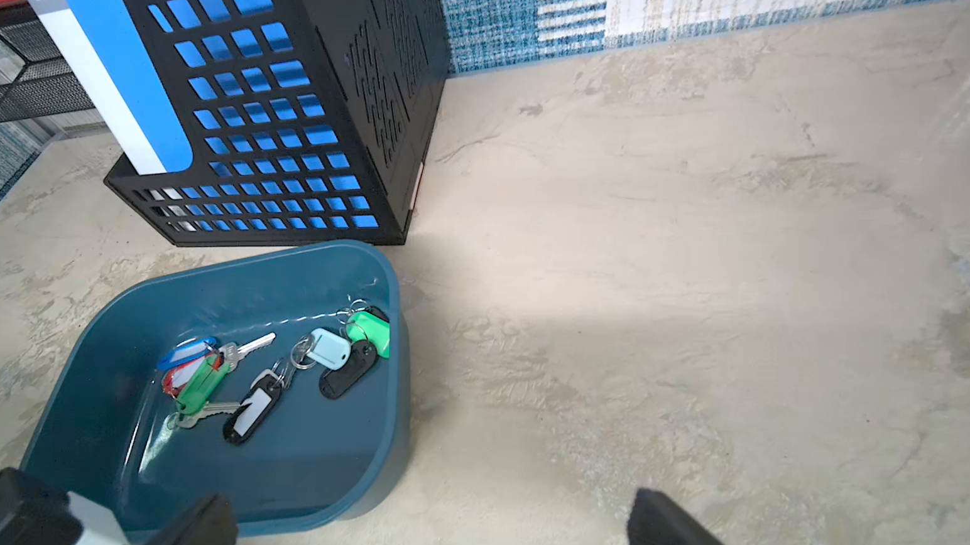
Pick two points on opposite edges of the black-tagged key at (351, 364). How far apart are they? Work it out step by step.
Real size ≈ 5.0 cm
Opposite edges: (321, 393), (373, 344)
Size in pixels = √((373 - 321)² + (393 - 344)²) = 71 px
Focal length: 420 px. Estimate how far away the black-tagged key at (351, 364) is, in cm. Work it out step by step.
Distance from the camera = focal length · real size / size in pixels = 420 · 5.0 / 71 = 29.6 cm
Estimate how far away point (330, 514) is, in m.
0.20
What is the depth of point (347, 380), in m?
0.31
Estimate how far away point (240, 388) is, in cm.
33.1
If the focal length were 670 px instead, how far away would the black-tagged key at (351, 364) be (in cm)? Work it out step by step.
Distance from the camera = focal length · real size / size in pixels = 670 · 5.0 / 71 = 47.2 cm
